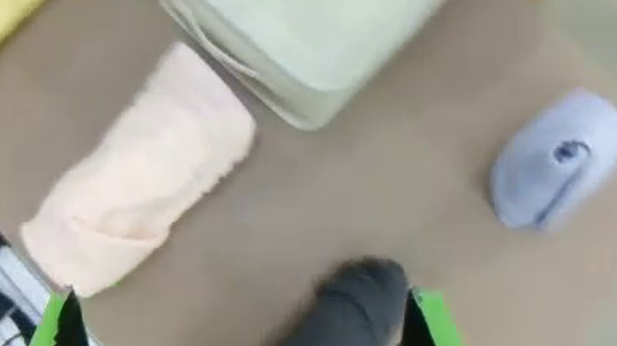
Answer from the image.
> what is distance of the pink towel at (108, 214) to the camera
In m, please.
0.479 m
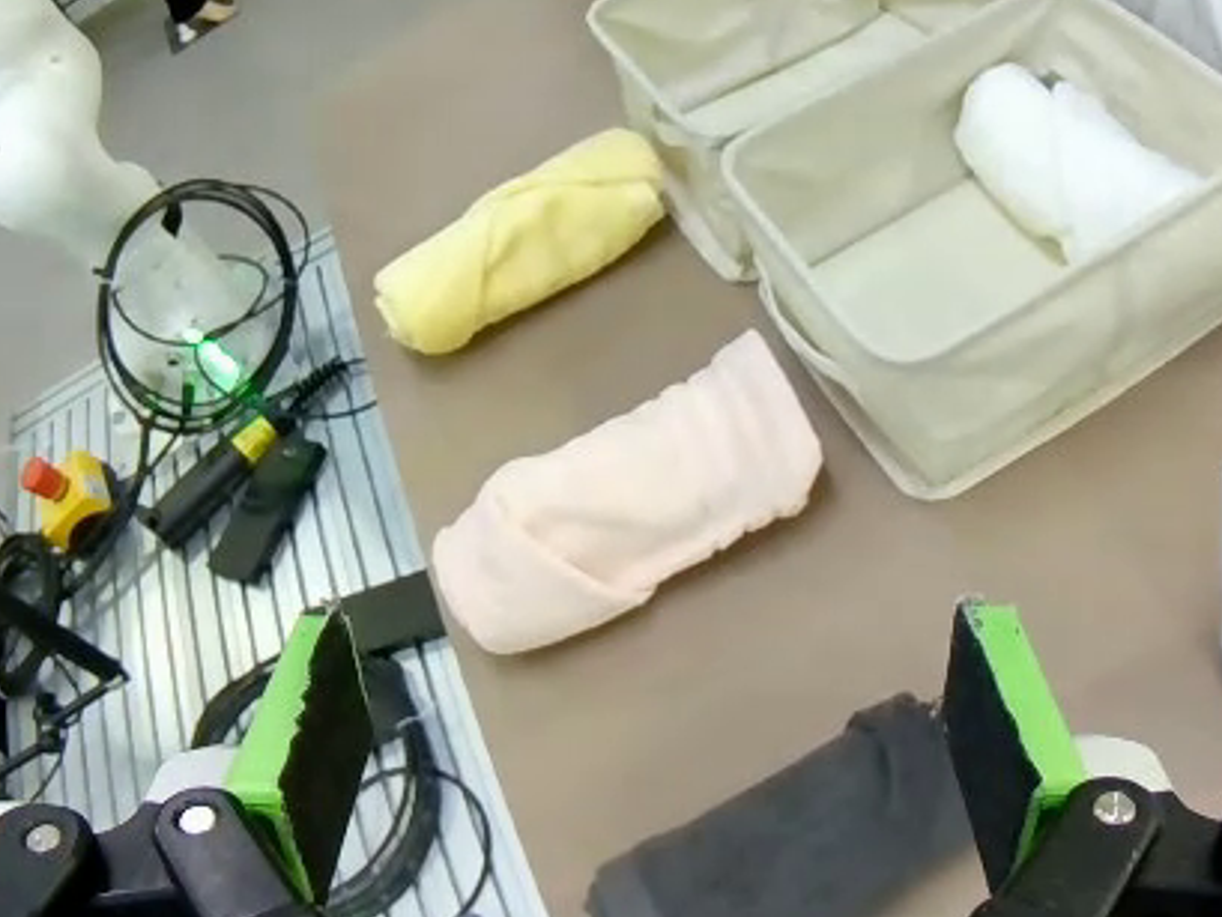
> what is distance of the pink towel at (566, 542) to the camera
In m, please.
0.595 m
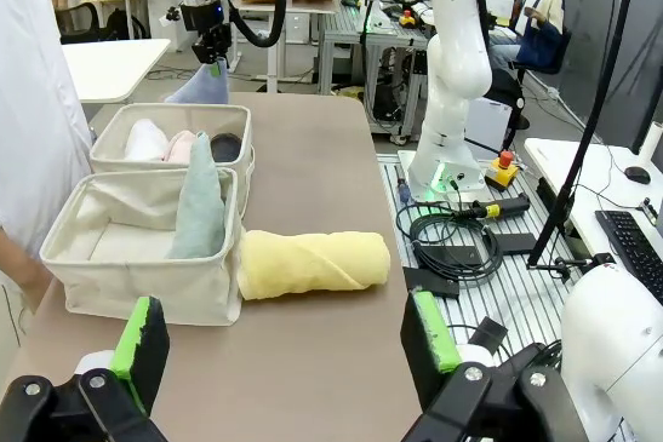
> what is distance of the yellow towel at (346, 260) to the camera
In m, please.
0.641 m
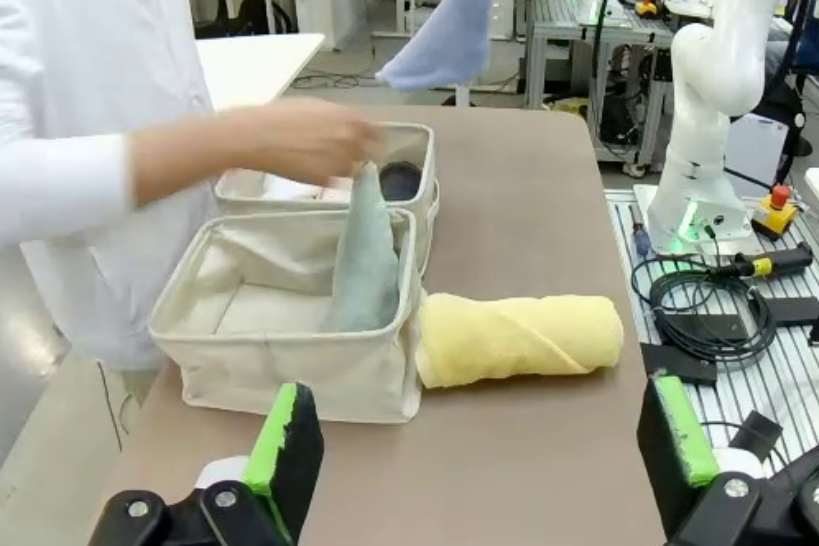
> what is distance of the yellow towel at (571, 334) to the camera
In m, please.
0.641 m
